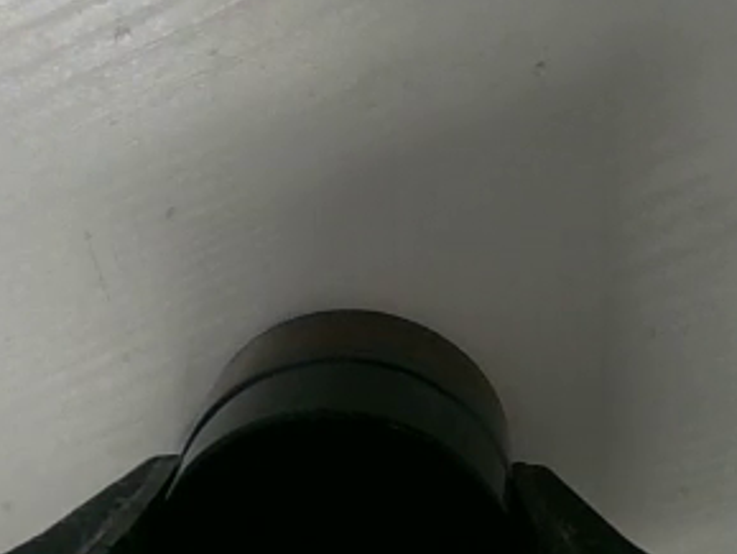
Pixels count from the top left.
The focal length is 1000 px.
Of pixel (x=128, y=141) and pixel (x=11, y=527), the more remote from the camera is pixel (x=11, y=527).
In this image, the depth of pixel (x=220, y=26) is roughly 12.8 cm.
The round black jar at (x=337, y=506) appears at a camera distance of 11.6 cm.
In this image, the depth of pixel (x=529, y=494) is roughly 12.7 cm.
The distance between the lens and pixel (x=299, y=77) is 12.9 cm.
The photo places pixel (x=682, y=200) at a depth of 13.3 cm.
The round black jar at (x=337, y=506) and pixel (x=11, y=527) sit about 6.7 cm from each other.
